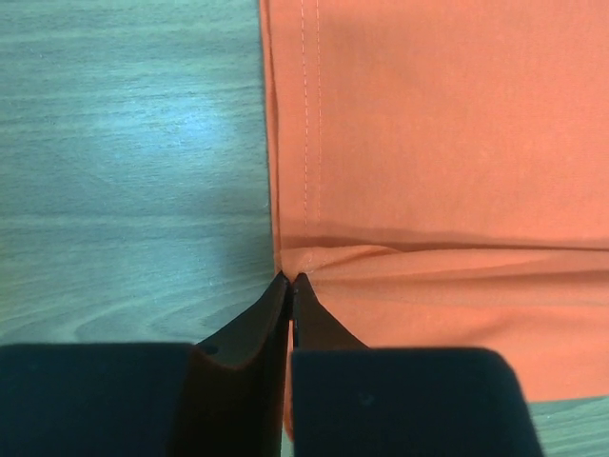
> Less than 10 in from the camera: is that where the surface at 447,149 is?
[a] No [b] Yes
b
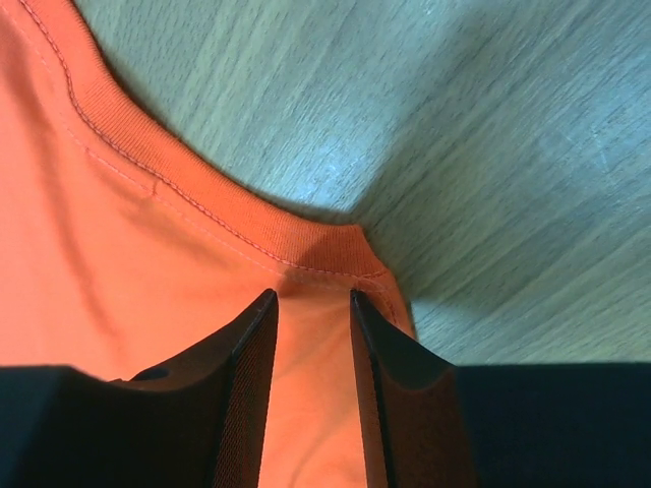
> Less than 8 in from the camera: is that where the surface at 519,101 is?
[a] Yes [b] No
a
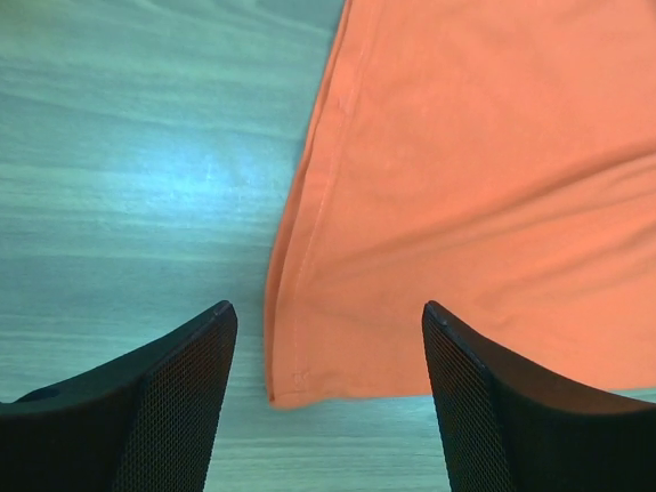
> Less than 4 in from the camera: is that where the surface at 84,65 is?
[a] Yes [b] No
b
